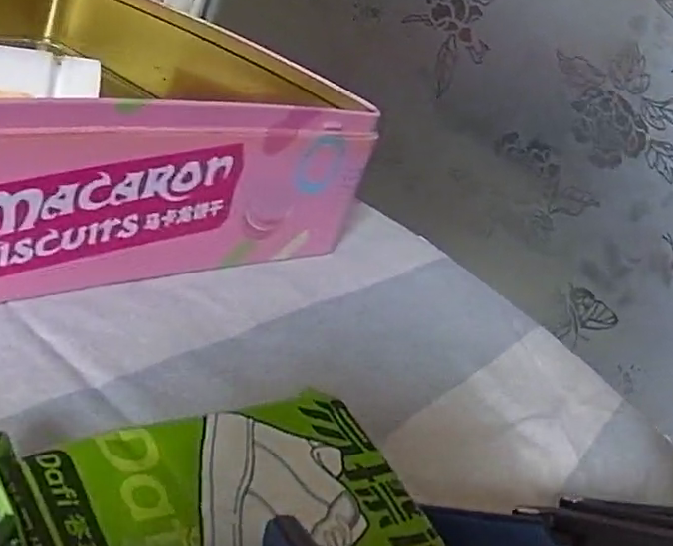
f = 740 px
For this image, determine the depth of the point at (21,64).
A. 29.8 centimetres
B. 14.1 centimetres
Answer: A
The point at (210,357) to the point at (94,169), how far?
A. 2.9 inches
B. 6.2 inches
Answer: A
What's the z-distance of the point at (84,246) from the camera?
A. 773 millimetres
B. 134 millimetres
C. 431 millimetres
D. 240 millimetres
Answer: D
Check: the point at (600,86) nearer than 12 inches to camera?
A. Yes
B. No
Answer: B
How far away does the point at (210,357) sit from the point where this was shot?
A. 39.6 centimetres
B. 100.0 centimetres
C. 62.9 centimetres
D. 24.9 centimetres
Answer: D
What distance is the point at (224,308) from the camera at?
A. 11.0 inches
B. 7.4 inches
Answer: A
